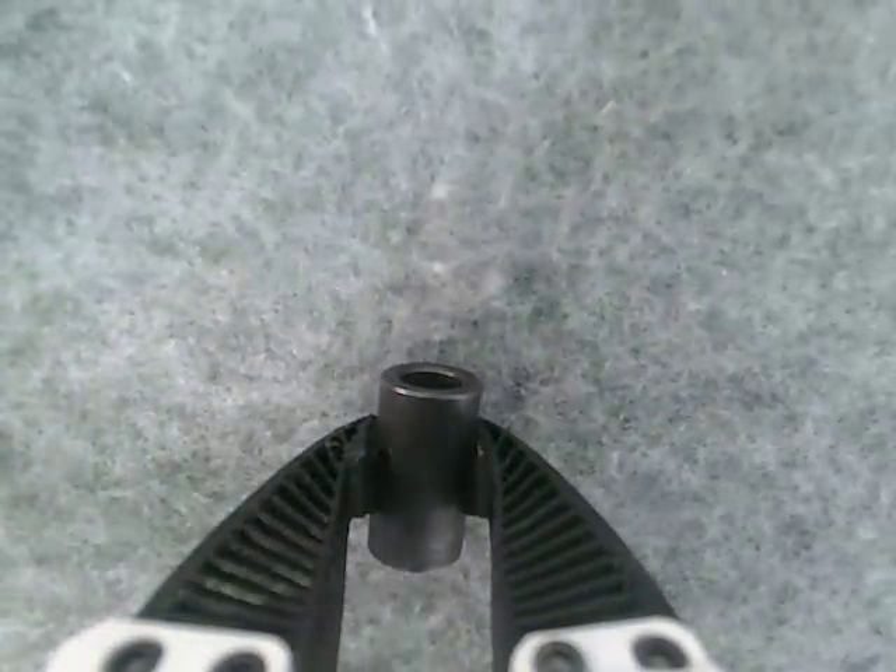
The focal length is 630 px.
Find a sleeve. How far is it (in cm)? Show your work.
Position in the image: (422, 493)
Edge pixels: (418, 572), (423, 363)
Apparent size = sqrt((423 - 418)**2 + (572 - 363)**2) = 209 px
Actual size ~ 3.9 cm
Distance = focal length * actual size / apparent size = 630 * 3.9 / 209 = 11.8 cm
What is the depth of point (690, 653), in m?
0.073
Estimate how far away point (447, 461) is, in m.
0.113
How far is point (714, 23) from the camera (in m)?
0.124
